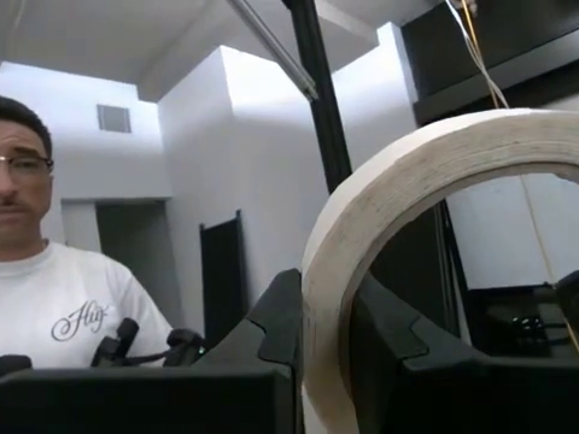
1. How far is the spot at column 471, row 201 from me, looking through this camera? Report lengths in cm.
281
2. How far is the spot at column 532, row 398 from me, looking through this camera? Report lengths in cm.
3
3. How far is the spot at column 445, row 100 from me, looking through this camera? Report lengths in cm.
328
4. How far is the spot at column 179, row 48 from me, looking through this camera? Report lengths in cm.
305
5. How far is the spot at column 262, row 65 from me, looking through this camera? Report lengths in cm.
325
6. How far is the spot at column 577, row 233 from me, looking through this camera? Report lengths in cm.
235
